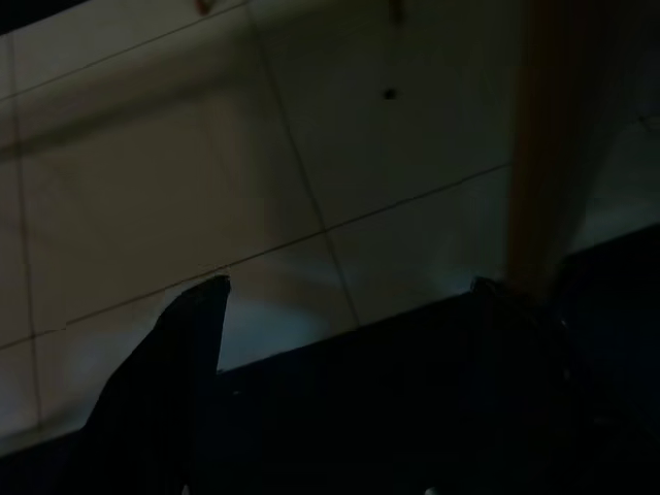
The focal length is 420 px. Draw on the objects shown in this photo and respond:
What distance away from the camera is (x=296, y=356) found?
69.1cm

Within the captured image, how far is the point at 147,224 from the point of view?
80.8 centimetres

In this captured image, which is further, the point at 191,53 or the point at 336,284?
the point at 191,53

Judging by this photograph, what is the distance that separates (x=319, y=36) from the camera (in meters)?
0.867

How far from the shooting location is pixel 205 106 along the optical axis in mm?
858

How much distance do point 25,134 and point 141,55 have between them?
0.304 m

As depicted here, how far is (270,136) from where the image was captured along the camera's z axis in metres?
0.828

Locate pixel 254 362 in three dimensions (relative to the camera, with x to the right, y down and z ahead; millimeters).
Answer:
(-127, 188, 698)

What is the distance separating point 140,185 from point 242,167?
209 millimetres

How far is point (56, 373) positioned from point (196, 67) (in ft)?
2.162

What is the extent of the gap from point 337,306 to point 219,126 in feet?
1.445

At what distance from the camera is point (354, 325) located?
698mm

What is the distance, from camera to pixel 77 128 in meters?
0.886

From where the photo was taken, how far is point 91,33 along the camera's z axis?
950 millimetres

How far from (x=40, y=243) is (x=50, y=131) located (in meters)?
0.254

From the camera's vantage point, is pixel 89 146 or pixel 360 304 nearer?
pixel 360 304

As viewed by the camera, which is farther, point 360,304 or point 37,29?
point 37,29

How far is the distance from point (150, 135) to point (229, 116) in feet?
0.557

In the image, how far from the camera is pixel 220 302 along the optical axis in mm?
99

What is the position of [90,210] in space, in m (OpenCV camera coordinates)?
(-0.478, -0.078, 0.831)

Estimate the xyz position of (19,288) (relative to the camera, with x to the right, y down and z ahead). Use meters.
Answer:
(-0.602, 0.074, 0.809)
